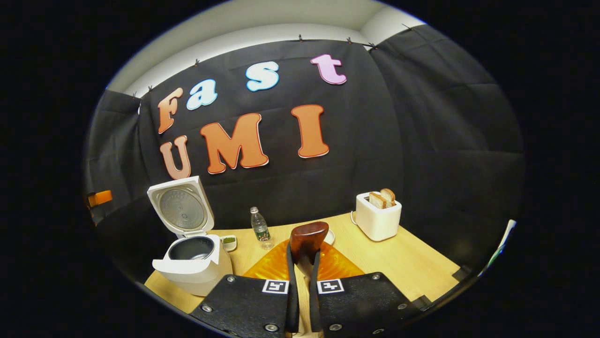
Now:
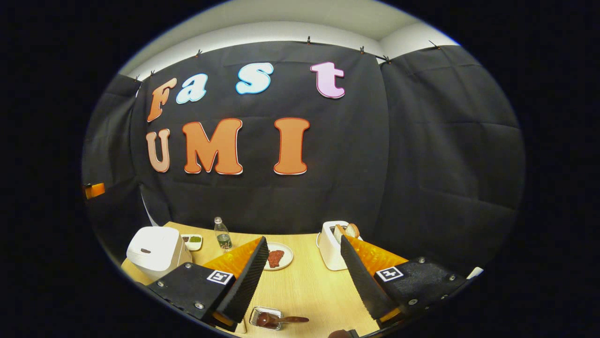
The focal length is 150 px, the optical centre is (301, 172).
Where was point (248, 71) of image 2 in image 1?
[255, 71]
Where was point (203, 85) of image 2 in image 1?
[212, 89]
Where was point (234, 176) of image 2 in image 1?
[261, 168]
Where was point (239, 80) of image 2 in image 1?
[248, 79]
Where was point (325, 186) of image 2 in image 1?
[349, 163]
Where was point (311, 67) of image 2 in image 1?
[311, 61]
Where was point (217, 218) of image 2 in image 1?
[253, 208]
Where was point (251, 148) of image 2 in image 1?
[274, 138]
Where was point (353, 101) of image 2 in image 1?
[355, 84]
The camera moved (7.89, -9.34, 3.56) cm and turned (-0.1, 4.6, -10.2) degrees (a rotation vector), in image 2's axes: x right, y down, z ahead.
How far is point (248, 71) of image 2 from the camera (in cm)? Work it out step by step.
Match in image 1: (255, 71)
Lens distortion: too large to triangulate
Depth by eye ≈ 56.8 cm
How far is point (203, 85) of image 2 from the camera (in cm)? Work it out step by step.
Match in image 1: (212, 89)
Lens distortion: too large to triangulate
Depth by eye ≈ 54.5 cm
